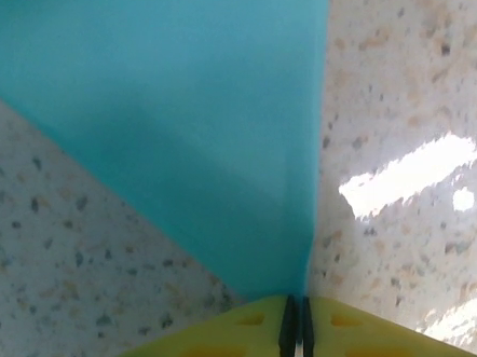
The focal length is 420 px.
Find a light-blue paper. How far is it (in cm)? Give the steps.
Location: (153, 35)
Edges: (8, 102), (319, 102)
Size in the image = 319 − 8 = 311 px
True size ≈ 5.6 cm
Distance from the camera = focal length × true size / size in the image = 420 × 5.6 / 311 = 7.6 cm
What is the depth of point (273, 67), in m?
0.078
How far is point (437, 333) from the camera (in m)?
0.101
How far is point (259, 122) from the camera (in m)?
0.080
